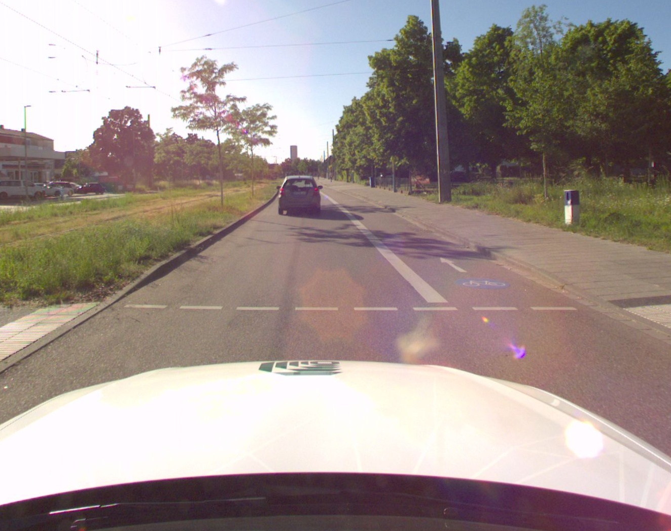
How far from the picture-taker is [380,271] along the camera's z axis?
830 centimetres

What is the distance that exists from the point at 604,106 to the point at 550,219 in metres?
16.6

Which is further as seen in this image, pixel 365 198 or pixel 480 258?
pixel 365 198

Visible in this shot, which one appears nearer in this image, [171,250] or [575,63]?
[171,250]

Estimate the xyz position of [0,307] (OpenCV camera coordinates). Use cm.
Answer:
(-404, 50, 576)

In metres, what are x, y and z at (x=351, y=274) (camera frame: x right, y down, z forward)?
(0.20, 0.12, 7.89)

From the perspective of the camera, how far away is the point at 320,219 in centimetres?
1734

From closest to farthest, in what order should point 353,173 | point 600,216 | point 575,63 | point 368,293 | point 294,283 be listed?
1. point 368,293
2. point 294,283
3. point 600,216
4. point 575,63
5. point 353,173

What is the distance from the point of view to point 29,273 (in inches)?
270

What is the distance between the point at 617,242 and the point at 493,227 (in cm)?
357

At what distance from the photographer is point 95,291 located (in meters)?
6.42

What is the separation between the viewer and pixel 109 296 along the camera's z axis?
6.30 m

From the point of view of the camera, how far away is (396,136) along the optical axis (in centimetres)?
3037

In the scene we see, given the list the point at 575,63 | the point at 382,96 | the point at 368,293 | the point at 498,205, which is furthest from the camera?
the point at 575,63

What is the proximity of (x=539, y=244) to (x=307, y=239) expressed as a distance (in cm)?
510

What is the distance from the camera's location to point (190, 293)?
6.59 metres

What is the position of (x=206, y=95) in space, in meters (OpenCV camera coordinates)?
(-4.86, -6.19, 17.24)

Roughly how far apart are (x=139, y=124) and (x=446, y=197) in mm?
60469

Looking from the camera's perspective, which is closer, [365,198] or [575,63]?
[365,198]

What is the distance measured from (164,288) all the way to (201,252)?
10.8 feet

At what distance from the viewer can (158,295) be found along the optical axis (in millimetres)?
6430

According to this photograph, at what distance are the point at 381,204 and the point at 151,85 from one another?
12189 mm

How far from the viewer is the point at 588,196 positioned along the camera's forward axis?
18.1m
